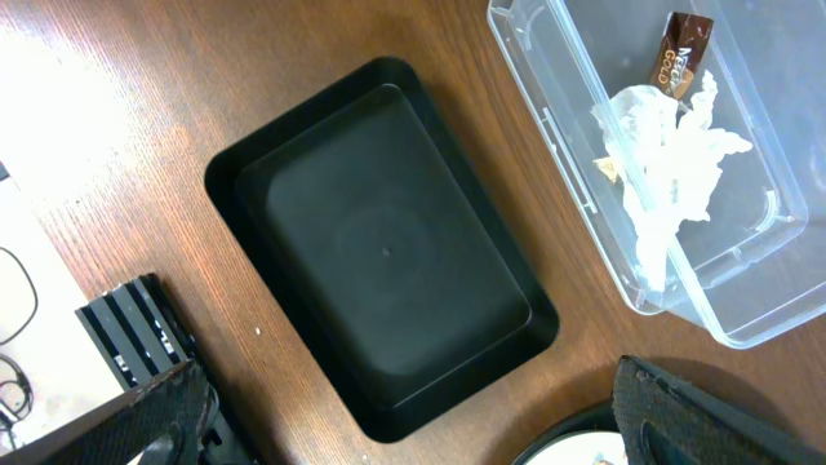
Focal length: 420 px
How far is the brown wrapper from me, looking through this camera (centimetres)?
35.4
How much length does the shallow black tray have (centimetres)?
28.4
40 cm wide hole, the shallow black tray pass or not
Yes.
